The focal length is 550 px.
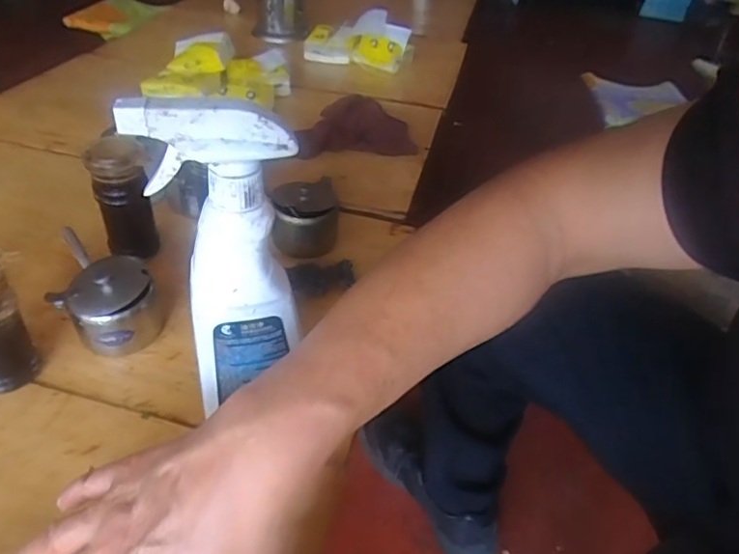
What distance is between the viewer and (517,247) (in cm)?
31.9

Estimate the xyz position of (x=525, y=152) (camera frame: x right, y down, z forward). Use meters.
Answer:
(0.608, -0.490, 2.195)

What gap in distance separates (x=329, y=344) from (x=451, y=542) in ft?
2.08

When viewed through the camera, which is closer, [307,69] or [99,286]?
[99,286]

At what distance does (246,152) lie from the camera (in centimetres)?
28.7

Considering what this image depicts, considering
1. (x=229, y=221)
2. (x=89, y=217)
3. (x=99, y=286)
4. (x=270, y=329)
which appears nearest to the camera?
(x=229, y=221)

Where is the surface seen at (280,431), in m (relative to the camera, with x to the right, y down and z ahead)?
(-0.042, 0.072, 0.258)

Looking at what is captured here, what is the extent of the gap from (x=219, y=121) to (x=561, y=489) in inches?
32.66

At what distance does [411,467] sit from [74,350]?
0.53 metres

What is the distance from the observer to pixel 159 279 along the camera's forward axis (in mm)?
511

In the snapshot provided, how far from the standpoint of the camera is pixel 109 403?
1.477 feet

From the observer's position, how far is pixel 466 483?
0.72 metres

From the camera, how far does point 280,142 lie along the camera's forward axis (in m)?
0.29

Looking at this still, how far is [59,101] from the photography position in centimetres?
86.1

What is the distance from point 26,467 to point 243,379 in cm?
18.2

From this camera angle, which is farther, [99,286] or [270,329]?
[99,286]

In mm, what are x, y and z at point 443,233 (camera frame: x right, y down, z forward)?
(43, -25, 322)

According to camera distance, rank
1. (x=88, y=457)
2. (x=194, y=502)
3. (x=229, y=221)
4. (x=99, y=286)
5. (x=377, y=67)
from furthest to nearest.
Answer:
(x=377, y=67)
(x=99, y=286)
(x=88, y=457)
(x=229, y=221)
(x=194, y=502)

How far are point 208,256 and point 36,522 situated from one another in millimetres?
232

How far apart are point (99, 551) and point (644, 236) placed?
12.62 inches

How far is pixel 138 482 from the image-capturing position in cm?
27.4

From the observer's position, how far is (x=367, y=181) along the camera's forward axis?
0.74 meters

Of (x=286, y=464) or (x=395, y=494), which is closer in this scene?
(x=286, y=464)
